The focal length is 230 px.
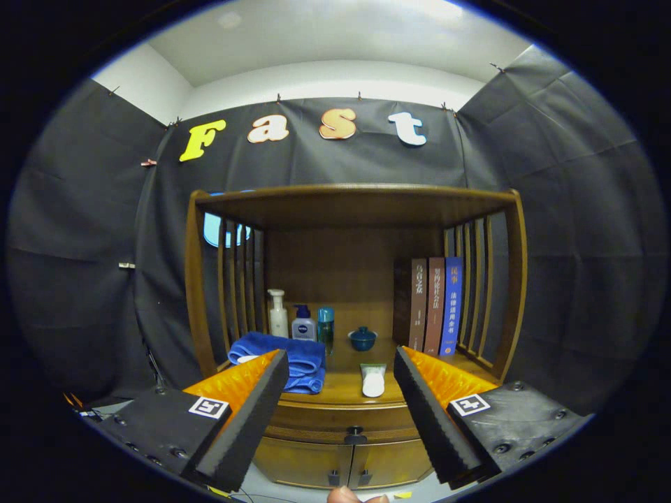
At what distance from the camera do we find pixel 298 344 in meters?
0.439

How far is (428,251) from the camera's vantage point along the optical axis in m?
0.644

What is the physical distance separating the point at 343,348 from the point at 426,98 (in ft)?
5.674

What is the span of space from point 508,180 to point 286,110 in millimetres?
1273

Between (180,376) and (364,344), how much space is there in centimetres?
121.1

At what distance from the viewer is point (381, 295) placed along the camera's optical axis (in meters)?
0.640

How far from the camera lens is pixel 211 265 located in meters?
0.954

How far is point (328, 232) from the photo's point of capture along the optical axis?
66.2cm

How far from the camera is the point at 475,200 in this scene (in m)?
0.314

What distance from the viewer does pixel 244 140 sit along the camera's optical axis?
1.053m

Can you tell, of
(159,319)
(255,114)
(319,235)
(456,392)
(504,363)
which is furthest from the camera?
(255,114)

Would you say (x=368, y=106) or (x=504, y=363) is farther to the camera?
(x=368, y=106)

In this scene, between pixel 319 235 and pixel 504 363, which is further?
pixel 319 235

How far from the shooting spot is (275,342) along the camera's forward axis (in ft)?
1.421

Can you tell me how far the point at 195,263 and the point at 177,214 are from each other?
919 millimetres

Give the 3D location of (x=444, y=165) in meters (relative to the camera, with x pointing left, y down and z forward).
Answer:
(-0.558, -0.521, 1.015)

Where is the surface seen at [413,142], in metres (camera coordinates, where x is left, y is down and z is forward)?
(-0.408, -0.668, 1.039)
